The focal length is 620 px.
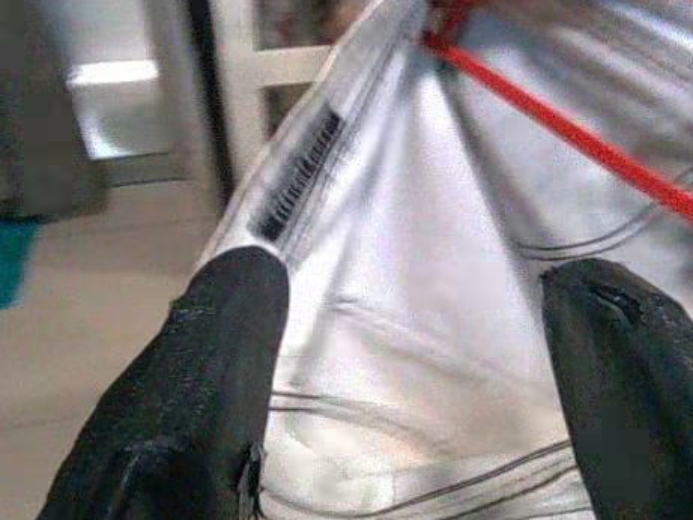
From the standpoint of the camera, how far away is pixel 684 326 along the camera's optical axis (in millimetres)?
72

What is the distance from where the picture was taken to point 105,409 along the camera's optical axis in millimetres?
65

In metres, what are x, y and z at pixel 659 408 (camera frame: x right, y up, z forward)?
(0.034, -0.016, 0.065)

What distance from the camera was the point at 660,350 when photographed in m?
0.069

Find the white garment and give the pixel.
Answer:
[481, 284]

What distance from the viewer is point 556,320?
0.306 feet

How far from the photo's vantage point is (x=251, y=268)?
0.292 feet

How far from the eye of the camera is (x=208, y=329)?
7.4 centimetres

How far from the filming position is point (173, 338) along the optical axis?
73 millimetres

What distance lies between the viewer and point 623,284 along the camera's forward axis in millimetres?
81
